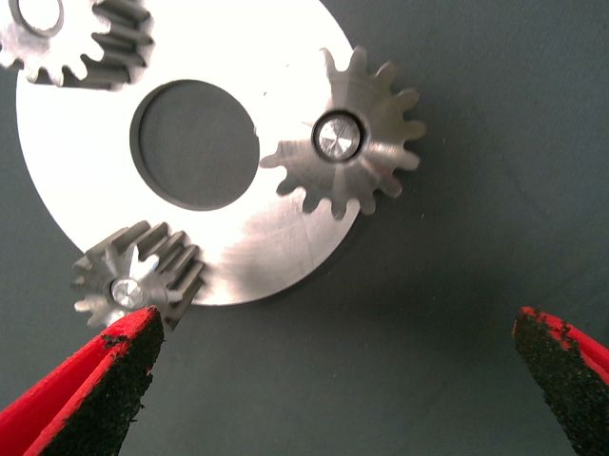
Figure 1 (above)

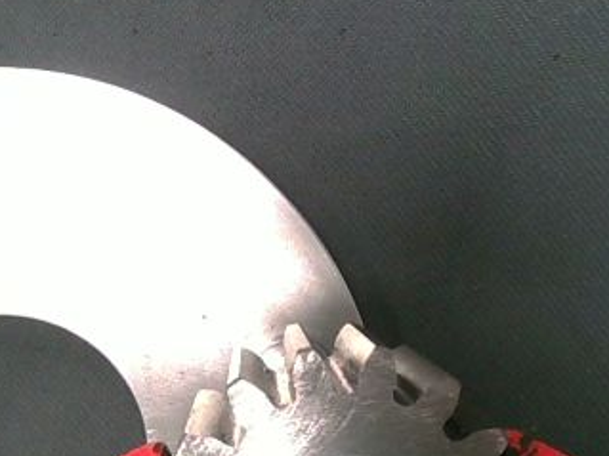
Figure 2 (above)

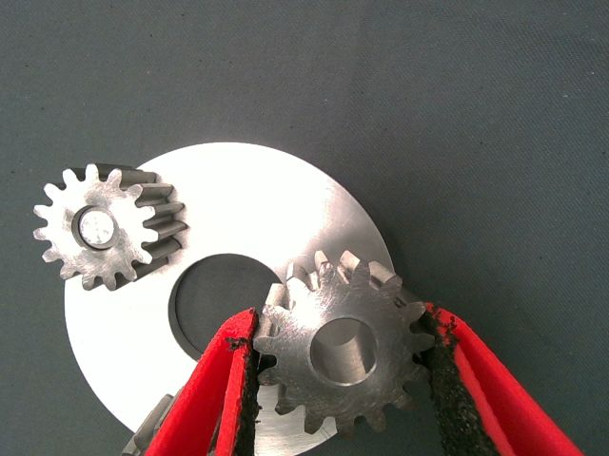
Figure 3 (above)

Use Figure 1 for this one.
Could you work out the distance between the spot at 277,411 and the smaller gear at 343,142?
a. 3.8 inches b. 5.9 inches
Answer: b
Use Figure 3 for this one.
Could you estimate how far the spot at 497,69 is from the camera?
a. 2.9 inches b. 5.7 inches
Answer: b
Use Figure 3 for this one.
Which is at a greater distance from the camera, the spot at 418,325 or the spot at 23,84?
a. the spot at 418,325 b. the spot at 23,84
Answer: b
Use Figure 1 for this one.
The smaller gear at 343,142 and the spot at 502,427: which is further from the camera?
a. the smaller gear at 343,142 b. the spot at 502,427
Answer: b
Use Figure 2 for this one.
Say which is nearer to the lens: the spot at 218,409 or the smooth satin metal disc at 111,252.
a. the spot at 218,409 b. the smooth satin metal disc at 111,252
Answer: a
